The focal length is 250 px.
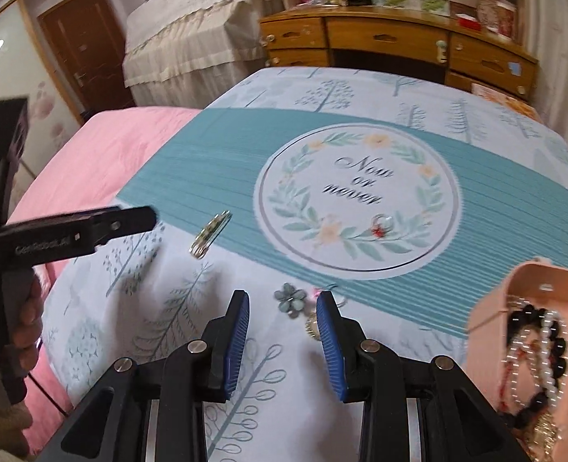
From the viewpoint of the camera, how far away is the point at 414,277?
0.166 m

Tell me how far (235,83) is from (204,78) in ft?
0.858

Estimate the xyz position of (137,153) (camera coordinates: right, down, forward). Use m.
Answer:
(-0.467, -0.250, 0.674)

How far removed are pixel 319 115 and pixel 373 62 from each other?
0.802 meters

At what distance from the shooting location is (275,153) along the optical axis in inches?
11.16

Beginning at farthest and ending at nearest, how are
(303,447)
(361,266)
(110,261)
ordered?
(110,261) > (361,266) > (303,447)

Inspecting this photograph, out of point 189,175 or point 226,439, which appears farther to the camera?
point 189,175

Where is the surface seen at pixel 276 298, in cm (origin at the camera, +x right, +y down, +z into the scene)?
(-0.5, 5.0, 18.1)

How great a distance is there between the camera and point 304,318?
168 millimetres

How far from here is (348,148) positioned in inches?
10.39

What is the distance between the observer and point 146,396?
0.060 meters

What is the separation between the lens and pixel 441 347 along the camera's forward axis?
13.2cm

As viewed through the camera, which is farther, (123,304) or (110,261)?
(110,261)

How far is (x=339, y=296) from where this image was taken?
0.172 m

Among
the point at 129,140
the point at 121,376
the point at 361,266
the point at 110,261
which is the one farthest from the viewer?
the point at 129,140

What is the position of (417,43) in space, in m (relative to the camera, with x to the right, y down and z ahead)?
(0.493, -0.698, 0.634)

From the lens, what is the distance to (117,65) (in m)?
2.066

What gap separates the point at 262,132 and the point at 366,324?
0.886 ft

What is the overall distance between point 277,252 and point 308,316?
61 millimetres

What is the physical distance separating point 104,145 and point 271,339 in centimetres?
113.6

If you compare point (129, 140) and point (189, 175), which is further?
point (129, 140)

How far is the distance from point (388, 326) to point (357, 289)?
1.42 inches

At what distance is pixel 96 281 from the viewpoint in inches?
9.20
